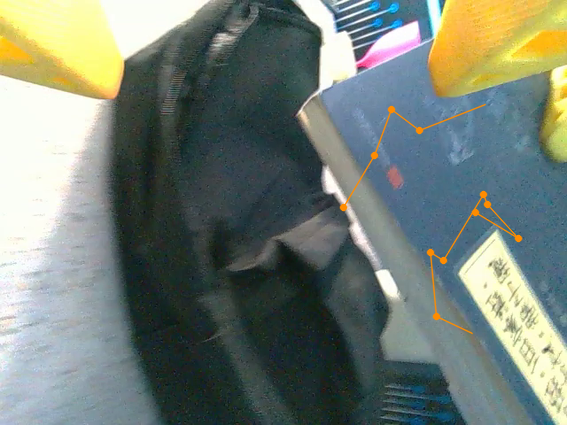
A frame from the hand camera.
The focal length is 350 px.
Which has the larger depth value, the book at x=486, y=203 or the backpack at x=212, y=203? the backpack
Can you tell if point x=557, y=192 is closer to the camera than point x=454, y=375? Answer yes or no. no
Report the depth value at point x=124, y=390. 18.9 centimetres
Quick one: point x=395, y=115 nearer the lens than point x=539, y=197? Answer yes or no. yes
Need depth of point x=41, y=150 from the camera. 16.8 centimetres
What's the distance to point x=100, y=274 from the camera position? 18.6 centimetres
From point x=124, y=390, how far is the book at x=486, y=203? 20.4 centimetres
